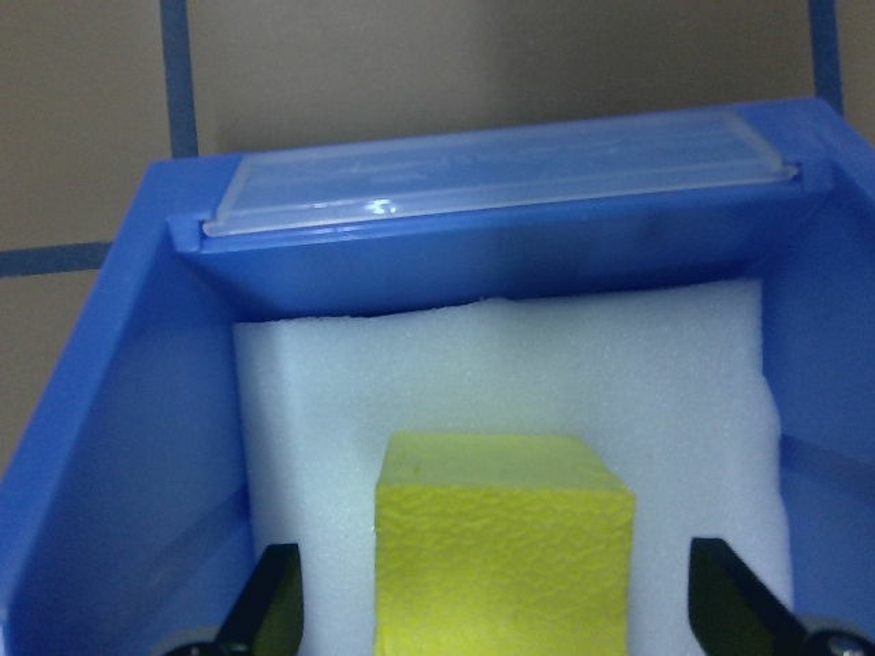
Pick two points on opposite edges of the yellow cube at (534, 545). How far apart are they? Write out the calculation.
Actual size: about 5.8 cm
Edge pixels: (376, 544), (631, 546)
Size in pixels = sqrt((631 - 376)^2 + (546 - 544)^2) = 255 px
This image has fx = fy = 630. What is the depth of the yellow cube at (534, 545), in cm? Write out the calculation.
Distance = focal length * actual size / size in pixels = 630 * 5.8 / 255 = 14.3 cm
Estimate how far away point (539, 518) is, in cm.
14.3
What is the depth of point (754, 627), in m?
0.111
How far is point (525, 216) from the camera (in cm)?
16.8
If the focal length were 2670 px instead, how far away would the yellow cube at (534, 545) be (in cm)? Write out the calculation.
Distance = focal length * actual size / size in pixels = 2670 * 5.8 / 255 = 60.7 cm
